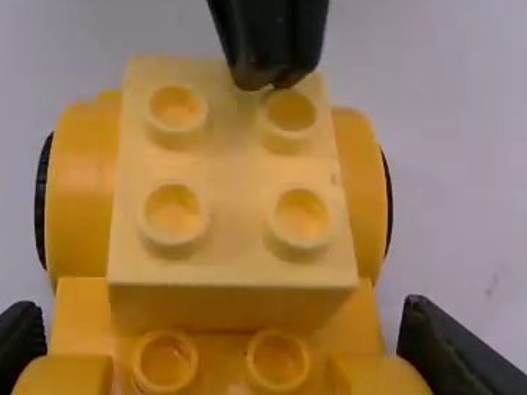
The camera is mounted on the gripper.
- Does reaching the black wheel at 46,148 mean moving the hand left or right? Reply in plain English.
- The black wheel at 46,148 lies to the gripper's left.
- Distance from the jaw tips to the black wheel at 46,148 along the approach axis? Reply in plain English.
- Only counting the approach direction, the black wheel at 46,148 is forward of the fingertip plane by 1.5 centimetres.
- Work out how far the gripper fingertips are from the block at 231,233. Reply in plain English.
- The distance separating the block at 231,233 from the fingertips is 3.0 centimetres.
